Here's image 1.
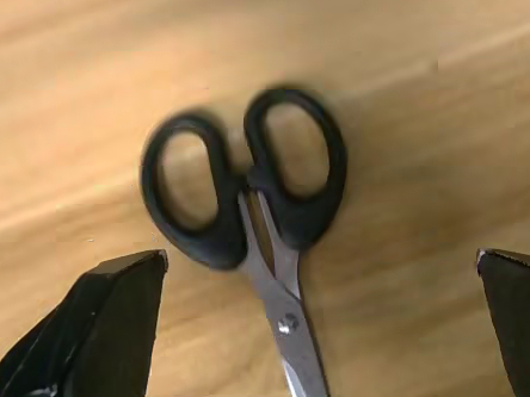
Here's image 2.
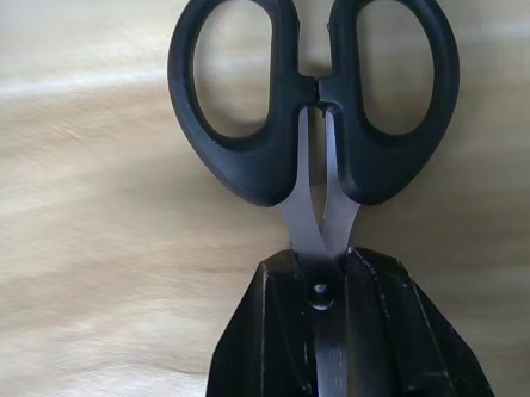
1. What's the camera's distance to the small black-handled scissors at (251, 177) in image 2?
Maybe 3.9 inches.
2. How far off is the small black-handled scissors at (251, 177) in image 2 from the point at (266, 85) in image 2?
Around 1.1 inches.
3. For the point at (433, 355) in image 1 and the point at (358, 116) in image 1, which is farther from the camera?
That's the point at (358, 116) in image 1.
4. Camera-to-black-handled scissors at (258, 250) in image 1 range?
It's about 5.9 inches away.
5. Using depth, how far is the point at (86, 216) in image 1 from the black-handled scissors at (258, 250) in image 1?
Somewhere around 2.4 inches.
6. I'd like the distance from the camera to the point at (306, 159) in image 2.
Maybe 3.9 inches.
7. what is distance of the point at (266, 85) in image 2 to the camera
4.6 inches.
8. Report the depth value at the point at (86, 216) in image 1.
I'd estimate 6.4 inches.
